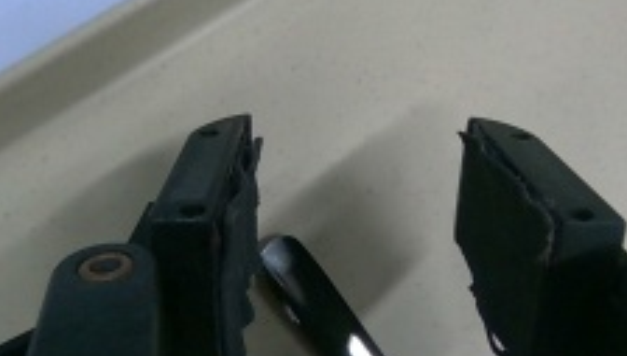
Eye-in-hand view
How far is it from the spot at (499,200) over to the spot at (552,306) in centimetres? Answer: ~1.7 cm.
From the camera's point of view, how much farther is the spot at (326,1) than the spot at (51,180) in centimetres? Answer: ~2.1 cm.
Is the spot at (555,65) or the spot at (499,200) the nearer one? Answer: The spot at (499,200).
What's the distance to the spot at (552,306) from the camera position in centimetres? Answer: ~7.4 cm.
Guess how far the spot at (152,264) is from the lens. Report lengths in centimetres. Answer: ~6.9 cm.
How far does the camera sit from the spot at (519,236) in centimetres? Answer: ~8.0 cm.
Between the spot at (326,1) and the spot at (519,236), how far is it in centimetres? Answer: ~7.5 cm.
